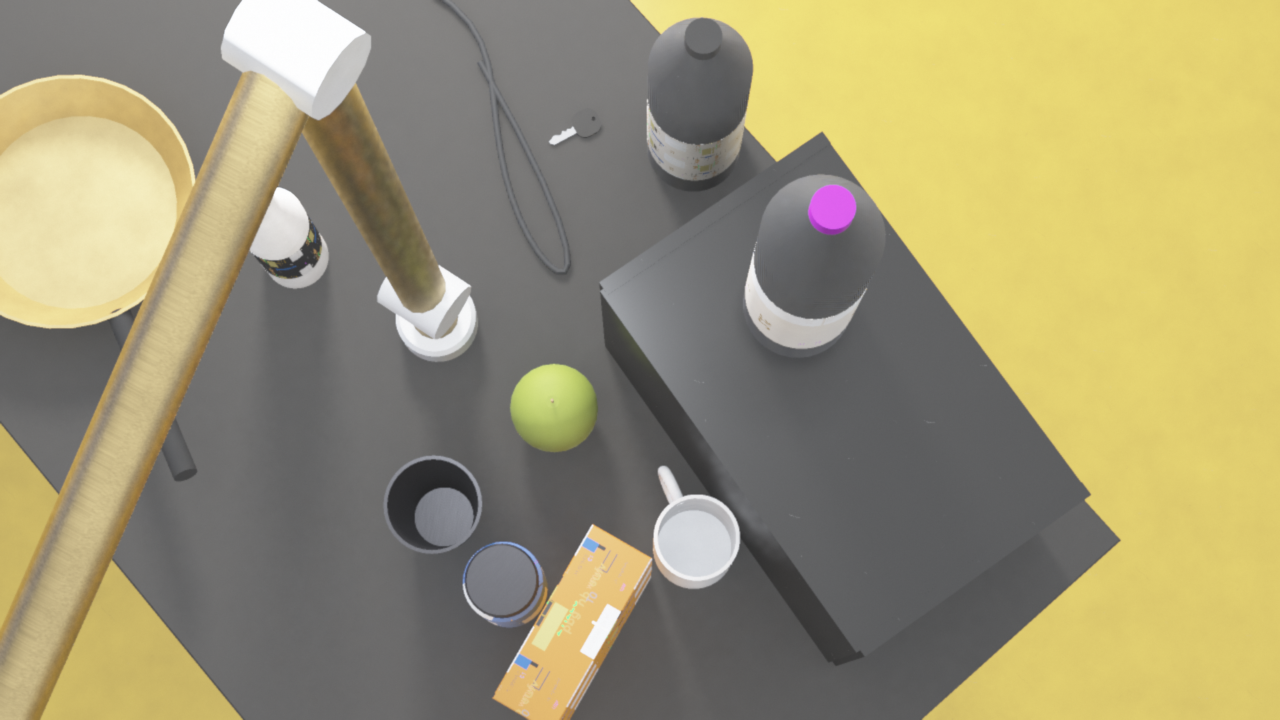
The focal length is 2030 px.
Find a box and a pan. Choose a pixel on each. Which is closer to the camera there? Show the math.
Box: at (575, 628), depth ≈ 163.0 cm
Pan: at (87, 208), depth ≈ 190.2 cm
Depths: 163.0 < 190.2
Closer to the camera: box
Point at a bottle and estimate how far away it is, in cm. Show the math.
Position in the image: (290, 243)
Edge pixels: (260, 263), (312, 222)
Size in pixels = √((312 - 260)² + (263 - 222)²) = 66 px
Real size ≈ 5.9 cm
Depth = focal length × real size / size in pixels = 2030 × 5.9 / 66 = 181.5 cm
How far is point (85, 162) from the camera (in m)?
1.91
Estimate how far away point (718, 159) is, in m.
1.82
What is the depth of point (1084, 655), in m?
2.43
